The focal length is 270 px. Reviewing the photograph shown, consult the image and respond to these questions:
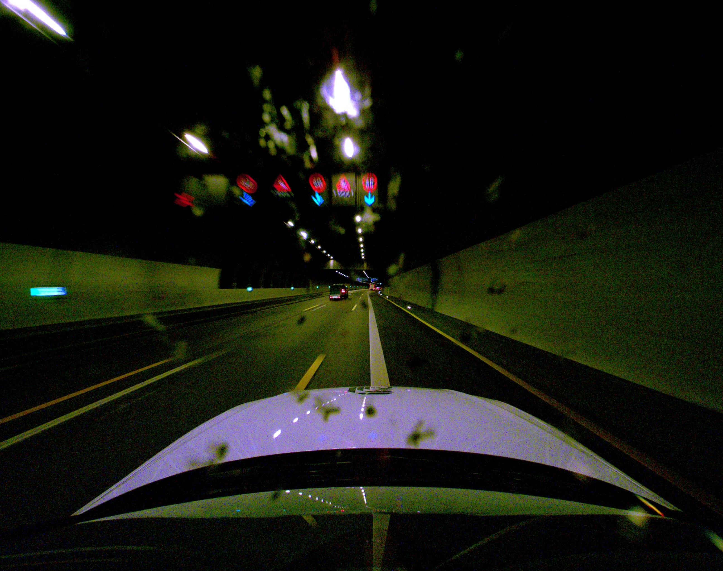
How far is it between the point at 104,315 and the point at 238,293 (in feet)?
44.4

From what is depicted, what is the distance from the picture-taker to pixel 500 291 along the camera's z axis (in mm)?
8615

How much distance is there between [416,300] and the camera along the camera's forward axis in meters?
23.2

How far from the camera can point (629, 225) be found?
13.9 ft

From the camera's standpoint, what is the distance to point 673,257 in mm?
3713

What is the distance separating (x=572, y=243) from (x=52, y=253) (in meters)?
17.4

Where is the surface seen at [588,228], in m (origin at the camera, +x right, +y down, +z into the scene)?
(4.10, -1.01, 4.99)

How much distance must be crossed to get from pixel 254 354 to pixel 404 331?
16.6ft

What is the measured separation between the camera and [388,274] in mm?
47330

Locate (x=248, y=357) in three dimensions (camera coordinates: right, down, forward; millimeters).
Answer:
(-2631, 1615, 6005)

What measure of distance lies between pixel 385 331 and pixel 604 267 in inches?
240

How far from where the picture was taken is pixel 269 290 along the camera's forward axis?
114 feet

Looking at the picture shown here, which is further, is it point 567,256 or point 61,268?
point 61,268

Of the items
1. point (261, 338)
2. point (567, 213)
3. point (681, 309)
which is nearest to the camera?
point (681, 309)

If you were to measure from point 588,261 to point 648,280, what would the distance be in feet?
3.74

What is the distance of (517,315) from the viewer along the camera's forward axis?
24.7 feet

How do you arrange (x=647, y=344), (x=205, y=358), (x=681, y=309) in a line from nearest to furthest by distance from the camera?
(x=681, y=309), (x=647, y=344), (x=205, y=358)

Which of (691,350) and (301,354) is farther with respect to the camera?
(301,354)

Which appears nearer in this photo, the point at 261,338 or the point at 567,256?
the point at 567,256

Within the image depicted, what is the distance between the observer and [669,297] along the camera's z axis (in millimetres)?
3763

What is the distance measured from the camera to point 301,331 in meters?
9.45

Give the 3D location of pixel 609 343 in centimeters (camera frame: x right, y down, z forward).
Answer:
(413, 99, 460)

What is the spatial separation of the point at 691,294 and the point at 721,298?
30 centimetres
